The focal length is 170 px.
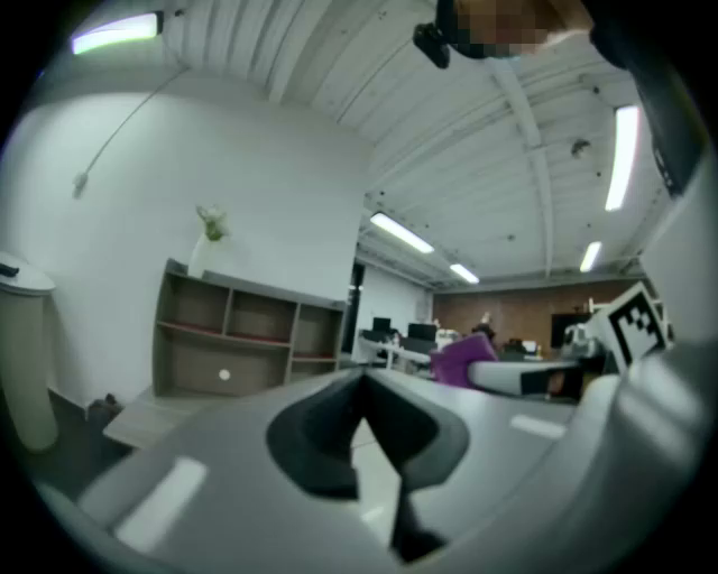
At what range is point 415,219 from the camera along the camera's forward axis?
2.478 m

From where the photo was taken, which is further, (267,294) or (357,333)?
(357,333)

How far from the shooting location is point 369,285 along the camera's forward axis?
440.4 centimetres

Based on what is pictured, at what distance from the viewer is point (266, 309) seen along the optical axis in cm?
80.0

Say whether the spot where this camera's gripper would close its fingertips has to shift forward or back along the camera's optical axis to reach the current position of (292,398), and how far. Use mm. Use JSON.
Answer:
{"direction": "back", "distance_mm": 41}

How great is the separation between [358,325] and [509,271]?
419.5 centimetres

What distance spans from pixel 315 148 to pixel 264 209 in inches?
25.54

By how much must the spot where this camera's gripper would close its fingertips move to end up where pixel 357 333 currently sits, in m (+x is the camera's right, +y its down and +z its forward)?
(-0.079, 1.083, 3.942)

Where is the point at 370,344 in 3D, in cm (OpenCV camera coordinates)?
(21.6, 117.8, 334.4)

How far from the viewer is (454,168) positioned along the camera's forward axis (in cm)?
144.3

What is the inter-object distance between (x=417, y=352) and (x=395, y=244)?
2.084 metres

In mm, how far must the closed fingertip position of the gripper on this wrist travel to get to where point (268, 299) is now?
849

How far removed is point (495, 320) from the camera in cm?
386.0

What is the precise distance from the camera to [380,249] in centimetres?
326.1

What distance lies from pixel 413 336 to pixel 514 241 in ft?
8.304

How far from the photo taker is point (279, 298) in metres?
0.731

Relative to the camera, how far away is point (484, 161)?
124.2 centimetres

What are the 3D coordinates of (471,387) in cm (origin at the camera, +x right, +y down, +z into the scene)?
(11.6, 10.4, 14.1)

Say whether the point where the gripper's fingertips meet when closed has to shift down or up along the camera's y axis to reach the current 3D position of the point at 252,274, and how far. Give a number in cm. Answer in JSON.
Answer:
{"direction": "up", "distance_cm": 12.1}

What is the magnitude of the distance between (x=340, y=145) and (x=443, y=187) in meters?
1.317

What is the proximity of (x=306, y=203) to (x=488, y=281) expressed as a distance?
17.048 feet

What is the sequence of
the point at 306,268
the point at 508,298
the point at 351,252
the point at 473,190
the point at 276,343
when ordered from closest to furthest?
the point at 276,343 < the point at 306,268 < the point at 351,252 < the point at 473,190 < the point at 508,298

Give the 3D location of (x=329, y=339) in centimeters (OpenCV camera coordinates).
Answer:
(-18.6, 31.3, 98.3)

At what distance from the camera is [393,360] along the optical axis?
335.3cm

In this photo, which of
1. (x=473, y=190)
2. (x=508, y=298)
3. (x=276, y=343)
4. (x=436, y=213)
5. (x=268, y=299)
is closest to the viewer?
(x=276, y=343)

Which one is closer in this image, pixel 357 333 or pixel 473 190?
pixel 473 190
